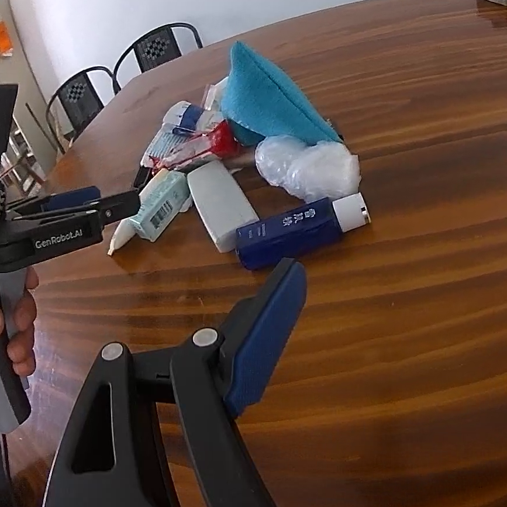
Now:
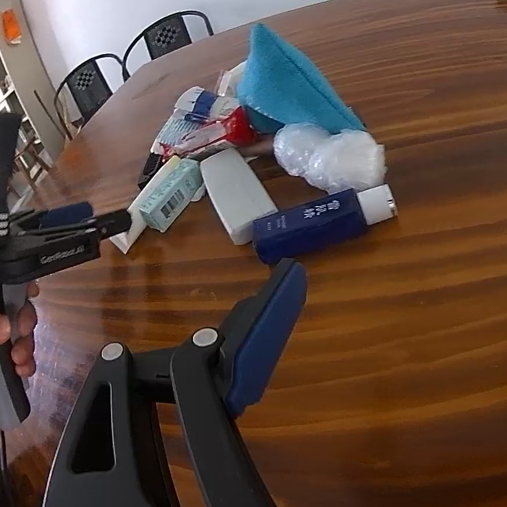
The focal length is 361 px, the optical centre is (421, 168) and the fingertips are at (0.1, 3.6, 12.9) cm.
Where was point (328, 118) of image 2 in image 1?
[305, 130]
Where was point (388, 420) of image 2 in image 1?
[368, 418]
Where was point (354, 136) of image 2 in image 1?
[329, 147]
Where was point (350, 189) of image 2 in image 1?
[326, 198]
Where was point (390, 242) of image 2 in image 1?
[365, 247]
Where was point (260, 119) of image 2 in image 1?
[243, 132]
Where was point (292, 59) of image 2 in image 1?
[269, 75]
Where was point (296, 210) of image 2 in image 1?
[276, 219]
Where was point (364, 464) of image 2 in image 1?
[352, 461]
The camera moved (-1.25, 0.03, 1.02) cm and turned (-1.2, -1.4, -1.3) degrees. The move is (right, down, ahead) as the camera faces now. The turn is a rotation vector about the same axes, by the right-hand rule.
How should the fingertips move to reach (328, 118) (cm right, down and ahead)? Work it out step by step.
In image 1: (305, 130)
Lens distortion: too large to triangulate
Depth by eye ≈ 23.1 cm
Right of the camera ≈ -6.2 cm
Down from the camera ≈ -3.3 cm
Offset = (right, down, depth) - fingertips = (-6.2, -3.3, 23.1) - (0.1, 3.6, 12.9) = (-6.3, -6.9, 10.2) cm
Between the fingers? no
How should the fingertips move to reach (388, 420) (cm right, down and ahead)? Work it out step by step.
In image 1: (368, 418)
Lens distortion: too large to triangulate
Depth by eye ≈ 12.8 cm
Right of the camera ≈ -1.4 cm
Down from the camera ≈ 11.0 cm
Offset = (right, down, depth) - fingertips = (-1.4, 11.0, 12.8) - (0.1, 3.6, 12.9) = (-1.5, 7.4, -0.1) cm
Between the fingers? no
